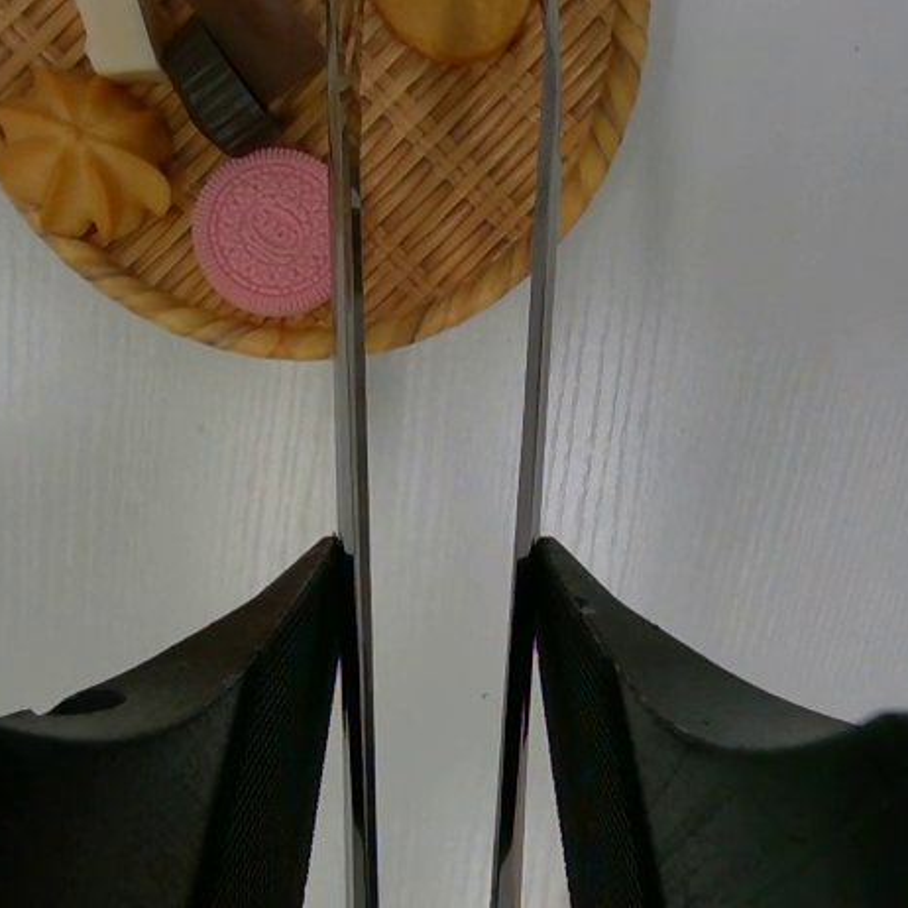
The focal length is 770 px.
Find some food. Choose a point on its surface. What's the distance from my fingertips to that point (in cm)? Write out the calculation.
Where the fingertips would meet: at (434, 547), depth: about 14.9 cm
Food: at (85, 152), depth: about 18.7 cm
Forward = object depth - fingertip depth = 18.7 - 14.9 = 3.8 cm
Right of the fingertips: about -8.7 cm
Down from the fingertips: about -9.1 cm
Distance = sqrt(forward^2 + right^2 + down^2) = sqrt(3.8^2 + (-8.7)^2 + (-9.1)^2) = 13.2 cm
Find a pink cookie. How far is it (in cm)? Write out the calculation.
Pixel: (260, 225)
Edges: (258, 152), (265, 315)
Apparent span = sqrt((265 - 258)^2 + (315 - 152)^2) = 163 px
True span: about 4.2 cm
Depth = focal length * true span / apparent span = 770 * 4.2 / 163 = 19.8 cm
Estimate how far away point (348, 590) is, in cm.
13.3
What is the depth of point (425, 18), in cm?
19.3
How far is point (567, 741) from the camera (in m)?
0.096
